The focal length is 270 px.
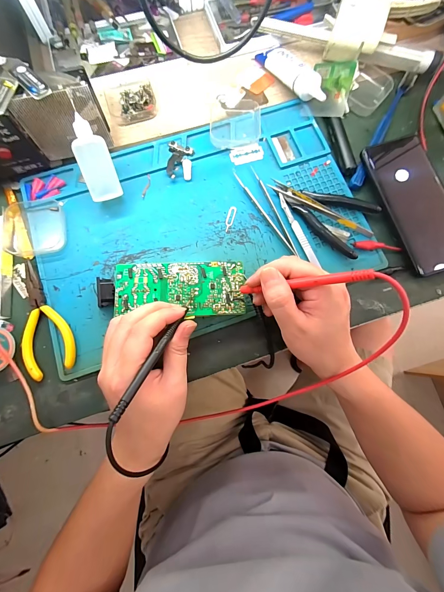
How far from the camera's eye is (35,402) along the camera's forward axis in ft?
0.89

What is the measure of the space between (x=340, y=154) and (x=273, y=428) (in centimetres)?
43.3

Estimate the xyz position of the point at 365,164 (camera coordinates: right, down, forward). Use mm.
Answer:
(174, -160, 322)

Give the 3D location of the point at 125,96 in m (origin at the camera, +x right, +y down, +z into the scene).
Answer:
(-0.123, -0.255, 0.324)

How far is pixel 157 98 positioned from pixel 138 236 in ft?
0.65

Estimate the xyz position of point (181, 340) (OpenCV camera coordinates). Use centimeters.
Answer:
(-3.7, 3.8, 24.1)

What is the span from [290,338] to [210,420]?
296 millimetres

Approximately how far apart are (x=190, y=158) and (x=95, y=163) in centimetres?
11.3

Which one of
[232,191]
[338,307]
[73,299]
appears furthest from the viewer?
[232,191]

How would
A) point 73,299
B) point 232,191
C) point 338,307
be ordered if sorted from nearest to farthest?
point 338,307 < point 73,299 < point 232,191

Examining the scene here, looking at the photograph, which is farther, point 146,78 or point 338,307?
point 146,78

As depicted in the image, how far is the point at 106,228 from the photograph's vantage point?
308 mm

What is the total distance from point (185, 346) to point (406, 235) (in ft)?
0.90

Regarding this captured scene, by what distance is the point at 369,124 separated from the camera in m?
0.35

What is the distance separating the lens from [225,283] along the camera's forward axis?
279 mm

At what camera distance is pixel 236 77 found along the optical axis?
0.36m

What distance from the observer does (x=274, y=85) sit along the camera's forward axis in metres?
0.36

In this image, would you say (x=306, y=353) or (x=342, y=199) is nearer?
(x=306, y=353)

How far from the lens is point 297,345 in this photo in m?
0.24

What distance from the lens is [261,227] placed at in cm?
31.7

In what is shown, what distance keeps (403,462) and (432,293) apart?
180 mm

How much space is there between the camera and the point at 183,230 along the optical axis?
1.028 feet

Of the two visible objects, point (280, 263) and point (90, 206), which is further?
point (90, 206)
